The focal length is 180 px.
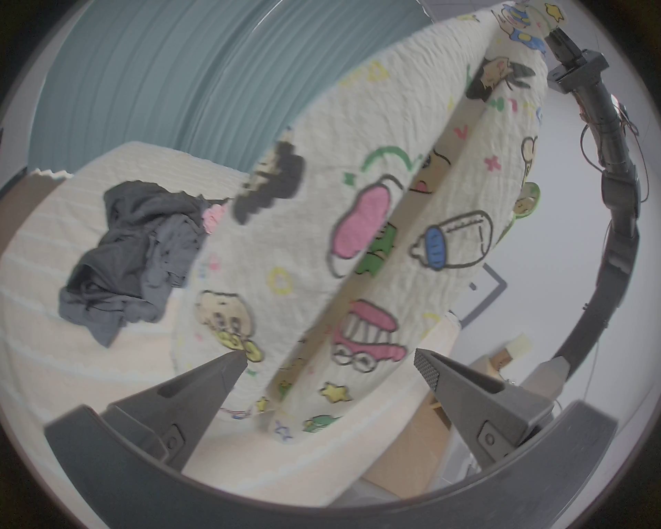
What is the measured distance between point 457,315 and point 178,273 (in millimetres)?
1499

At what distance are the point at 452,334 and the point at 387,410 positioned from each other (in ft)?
2.69

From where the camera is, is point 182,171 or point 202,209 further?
point 182,171

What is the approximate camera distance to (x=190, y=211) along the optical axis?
316 millimetres

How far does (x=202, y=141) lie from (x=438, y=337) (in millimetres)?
1877

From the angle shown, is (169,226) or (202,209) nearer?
(169,226)

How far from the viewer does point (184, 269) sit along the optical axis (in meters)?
0.29

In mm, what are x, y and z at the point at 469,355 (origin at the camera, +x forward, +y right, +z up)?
(964, 988, -642)

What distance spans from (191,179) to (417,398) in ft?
3.56

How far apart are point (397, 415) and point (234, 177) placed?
121.1 centimetres

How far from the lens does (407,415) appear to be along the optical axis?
0.31 metres

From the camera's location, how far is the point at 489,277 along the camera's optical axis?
967 millimetres

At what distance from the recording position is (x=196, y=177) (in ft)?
2.01

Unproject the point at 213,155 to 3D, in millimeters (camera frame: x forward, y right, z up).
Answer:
(1054, -856, 811)

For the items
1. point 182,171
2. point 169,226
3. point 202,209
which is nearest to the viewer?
point 169,226

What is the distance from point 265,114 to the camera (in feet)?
3.39

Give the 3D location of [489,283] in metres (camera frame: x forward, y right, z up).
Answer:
(0.961, 1.097, -0.135)

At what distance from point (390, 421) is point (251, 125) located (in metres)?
1.70

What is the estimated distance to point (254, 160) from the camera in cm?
124.6

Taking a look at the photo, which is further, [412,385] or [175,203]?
[412,385]

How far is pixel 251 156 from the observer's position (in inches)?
47.66

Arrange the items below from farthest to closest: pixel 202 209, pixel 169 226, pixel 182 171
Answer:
pixel 182 171
pixel 202 209
pixel 169 226

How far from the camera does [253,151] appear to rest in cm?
118.6
